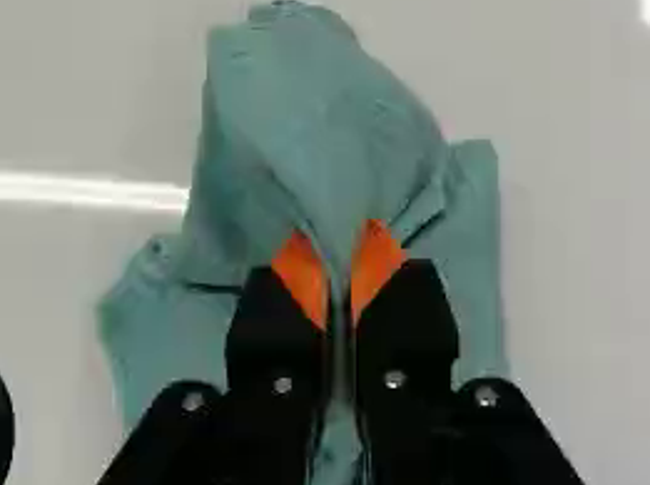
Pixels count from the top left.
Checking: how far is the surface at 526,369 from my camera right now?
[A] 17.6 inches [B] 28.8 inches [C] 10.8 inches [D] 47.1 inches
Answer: C
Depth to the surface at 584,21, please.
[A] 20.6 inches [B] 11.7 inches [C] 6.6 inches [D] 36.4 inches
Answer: B
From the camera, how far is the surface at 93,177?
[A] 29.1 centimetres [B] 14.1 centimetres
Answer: A
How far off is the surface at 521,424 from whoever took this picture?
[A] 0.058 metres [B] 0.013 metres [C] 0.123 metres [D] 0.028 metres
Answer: C
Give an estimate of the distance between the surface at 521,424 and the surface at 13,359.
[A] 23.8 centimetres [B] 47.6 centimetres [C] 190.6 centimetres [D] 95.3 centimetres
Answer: A
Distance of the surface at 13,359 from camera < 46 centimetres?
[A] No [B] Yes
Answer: B
